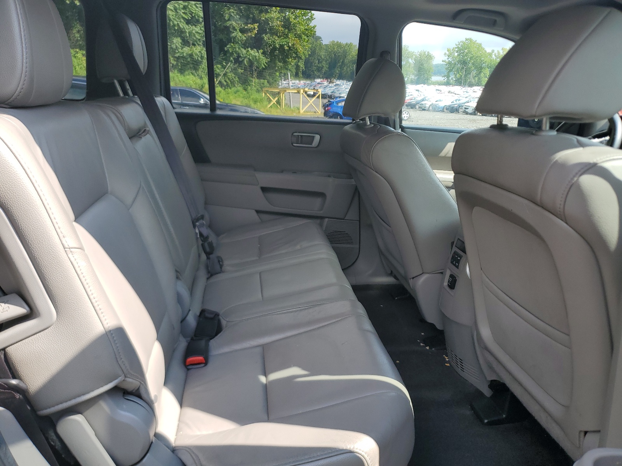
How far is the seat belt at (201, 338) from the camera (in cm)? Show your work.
Edges: (214, 310), (192, 368)
True span ≈ 13.1 cm
Span in pixels = sqrt((214 - 192)^2 + (368 - 310)^2) = 62 px
Focal length ≈ 470 px
Depth = focal length * true span / span in pixels = 470 * 13.1 / 62 = 99.3 cm
